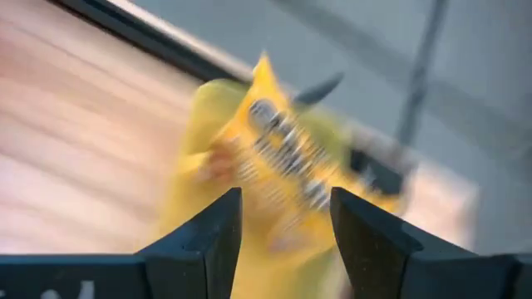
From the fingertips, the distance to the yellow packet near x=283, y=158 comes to 9.4cm.
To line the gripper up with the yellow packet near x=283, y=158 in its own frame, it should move 0.3cm to the right and 2.1cm down.
